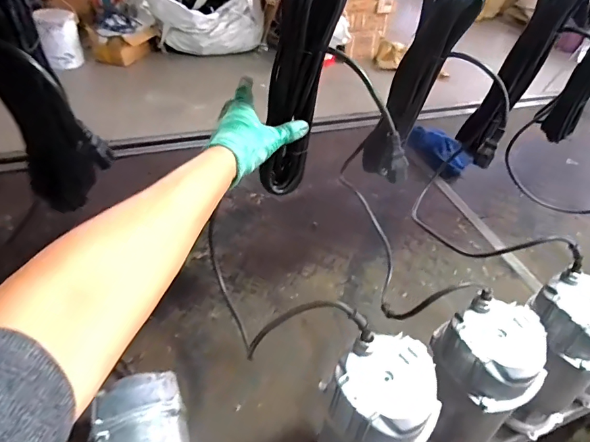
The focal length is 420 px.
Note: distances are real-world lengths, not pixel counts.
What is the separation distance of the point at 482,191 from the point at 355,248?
20.39 inches

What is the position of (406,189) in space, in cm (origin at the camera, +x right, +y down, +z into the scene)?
(33.5, -9.6, 124.1)

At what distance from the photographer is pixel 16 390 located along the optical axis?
24.7 cm

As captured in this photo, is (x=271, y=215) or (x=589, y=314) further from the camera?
(x=271, y=215)

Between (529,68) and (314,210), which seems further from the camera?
(314,210)

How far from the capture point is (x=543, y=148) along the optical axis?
5.126 feet

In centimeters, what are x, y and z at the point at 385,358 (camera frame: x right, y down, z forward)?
(11.1, 16.4, 52.1)

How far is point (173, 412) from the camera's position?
651 millimetres

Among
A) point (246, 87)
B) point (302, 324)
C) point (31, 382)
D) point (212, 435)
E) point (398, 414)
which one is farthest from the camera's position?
point (302, 324)

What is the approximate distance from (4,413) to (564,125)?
3.105 feet

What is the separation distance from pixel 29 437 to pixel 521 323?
1.788 feet

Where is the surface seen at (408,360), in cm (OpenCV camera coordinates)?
(13.8, 16.6, 51.9)

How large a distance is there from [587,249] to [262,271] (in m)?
0.968

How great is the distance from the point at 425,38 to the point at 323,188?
25.90 inches

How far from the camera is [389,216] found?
1262 mm

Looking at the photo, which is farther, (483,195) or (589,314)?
(483,195)

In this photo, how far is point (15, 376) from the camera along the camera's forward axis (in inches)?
9.91

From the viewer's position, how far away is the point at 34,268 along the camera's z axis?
318mm

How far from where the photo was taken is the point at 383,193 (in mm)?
1250

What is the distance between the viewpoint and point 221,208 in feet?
3.649

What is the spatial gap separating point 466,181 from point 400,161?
0.908m

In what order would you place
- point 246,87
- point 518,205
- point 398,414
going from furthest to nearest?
point 518,205 → point 246,87 → point 398,414

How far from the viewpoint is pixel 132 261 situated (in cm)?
36.3
